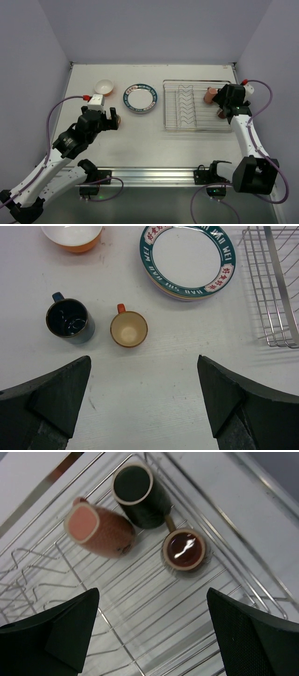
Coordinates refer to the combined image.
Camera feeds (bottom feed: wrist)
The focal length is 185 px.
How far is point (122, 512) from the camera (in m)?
0.31
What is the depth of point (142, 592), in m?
0.30
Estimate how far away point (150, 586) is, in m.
0.30
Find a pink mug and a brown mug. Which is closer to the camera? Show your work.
Pink mug: pixel (98, 529), depth ≈ 20.0 cm
Brown mug: pixel (184, 550), depth ≈ 18.0 cm
Comparison: 18.0 < 20.0
Answer: brown mug
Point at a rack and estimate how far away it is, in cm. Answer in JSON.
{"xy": [140, 606], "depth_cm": 30.1}
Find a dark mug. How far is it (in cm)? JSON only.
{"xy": [140, 491], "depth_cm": 19.9}
